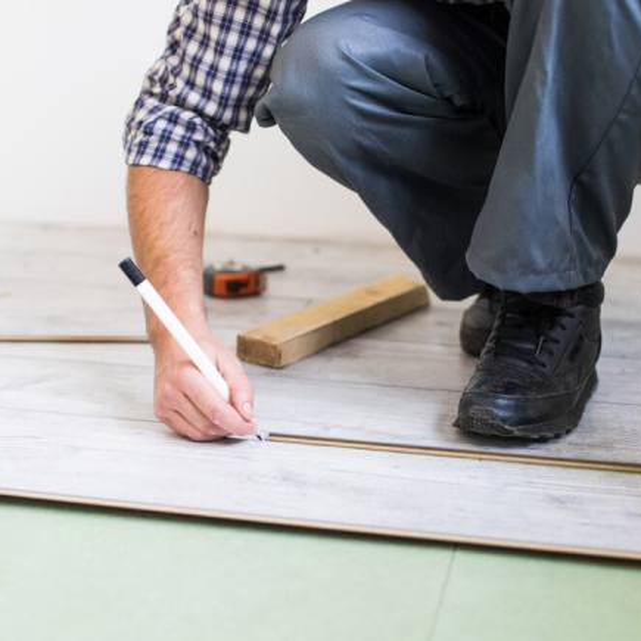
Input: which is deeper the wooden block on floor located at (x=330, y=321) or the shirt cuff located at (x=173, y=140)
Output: The wooden block on floor lies farther out.
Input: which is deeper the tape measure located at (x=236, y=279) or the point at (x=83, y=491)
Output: The tape measure located at (x=236, y=279) lies farther out.
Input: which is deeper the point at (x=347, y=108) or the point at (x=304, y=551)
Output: The point at (x=347, y=108) lies farther out.
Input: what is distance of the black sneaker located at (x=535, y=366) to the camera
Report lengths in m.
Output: Approximately 1.52 meters.
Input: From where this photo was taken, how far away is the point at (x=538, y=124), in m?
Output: Approximately 1.43 meters.
